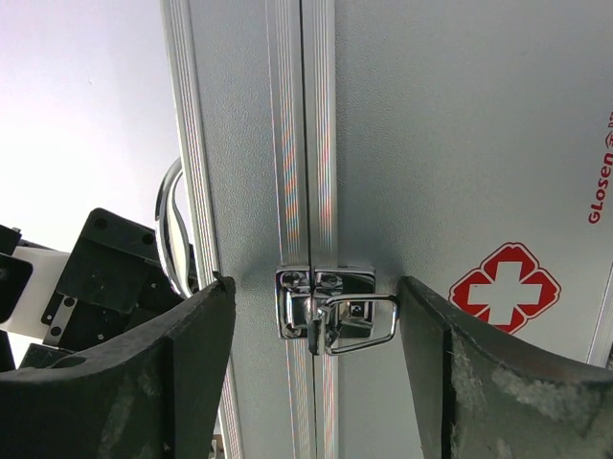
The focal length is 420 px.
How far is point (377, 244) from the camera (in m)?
0.146
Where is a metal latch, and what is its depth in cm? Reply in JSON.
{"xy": [329, 300], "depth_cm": 13.9}
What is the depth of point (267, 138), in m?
0.136
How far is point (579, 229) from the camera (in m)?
0.154
